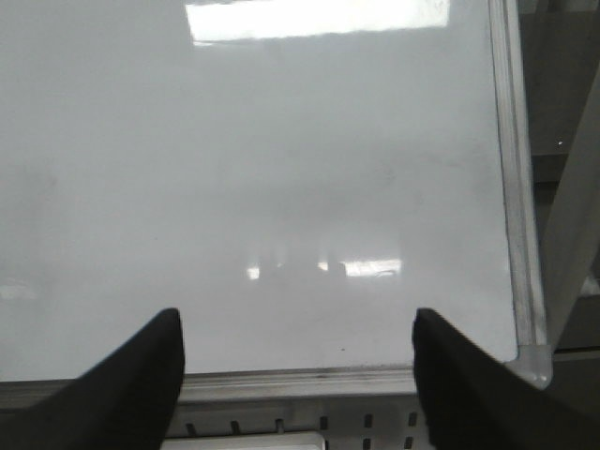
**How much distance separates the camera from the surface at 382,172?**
12.5in

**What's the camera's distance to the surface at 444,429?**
3.7in

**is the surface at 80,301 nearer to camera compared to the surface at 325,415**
yes

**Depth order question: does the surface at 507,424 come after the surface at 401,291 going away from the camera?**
no

